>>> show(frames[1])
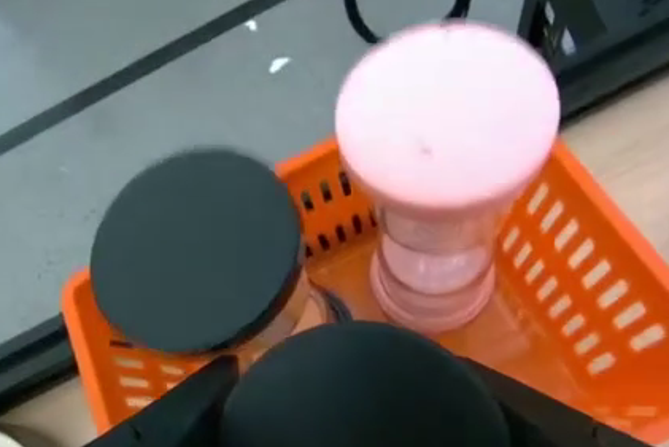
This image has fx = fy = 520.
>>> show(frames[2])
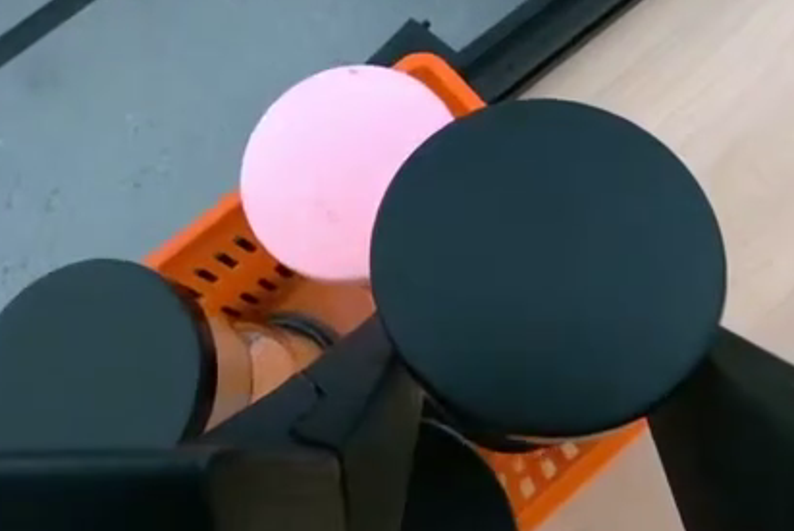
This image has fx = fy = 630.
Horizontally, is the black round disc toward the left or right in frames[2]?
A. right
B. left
A
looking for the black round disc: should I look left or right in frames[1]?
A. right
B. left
B
